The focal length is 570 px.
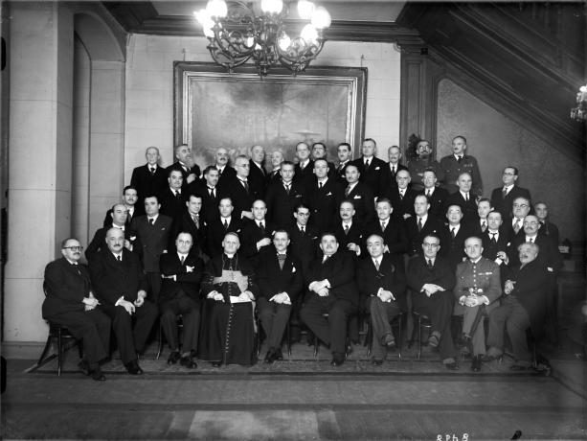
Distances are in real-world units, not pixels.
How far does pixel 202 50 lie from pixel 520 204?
15.3 ft

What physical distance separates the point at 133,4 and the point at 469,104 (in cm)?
463

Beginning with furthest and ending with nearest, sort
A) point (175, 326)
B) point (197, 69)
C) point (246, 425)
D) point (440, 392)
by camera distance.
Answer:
point (197, 69) → point (175, 326) → point (440, 392) → point (246, 425)

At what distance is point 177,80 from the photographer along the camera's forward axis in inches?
305

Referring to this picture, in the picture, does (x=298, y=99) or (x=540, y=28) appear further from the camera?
(x=298, y=99)

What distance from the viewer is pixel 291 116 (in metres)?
7.93

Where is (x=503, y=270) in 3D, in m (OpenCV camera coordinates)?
(1.99, 0.48, 5.43)

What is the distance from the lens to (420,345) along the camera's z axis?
5.25 metres

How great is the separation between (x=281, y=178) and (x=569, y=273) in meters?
3.50

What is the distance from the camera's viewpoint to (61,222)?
17.5ft

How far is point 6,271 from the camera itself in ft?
17.0

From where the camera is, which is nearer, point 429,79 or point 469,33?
point 469,33

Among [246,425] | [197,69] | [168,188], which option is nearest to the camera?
[246,425]

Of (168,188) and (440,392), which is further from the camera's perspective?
(168,188)

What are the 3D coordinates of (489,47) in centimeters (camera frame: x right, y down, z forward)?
(223, -196, 649)

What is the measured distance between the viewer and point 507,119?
794 centimetres

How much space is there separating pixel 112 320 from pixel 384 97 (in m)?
4.88

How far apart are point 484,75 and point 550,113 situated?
102 cm

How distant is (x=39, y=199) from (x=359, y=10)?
4532mm

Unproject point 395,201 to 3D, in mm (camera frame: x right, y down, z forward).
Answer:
(1105, -203, 6214)

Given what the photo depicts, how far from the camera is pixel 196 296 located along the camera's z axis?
17.6 ft

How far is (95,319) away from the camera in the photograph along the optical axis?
4751 millimetres

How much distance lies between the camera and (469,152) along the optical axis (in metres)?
7.99
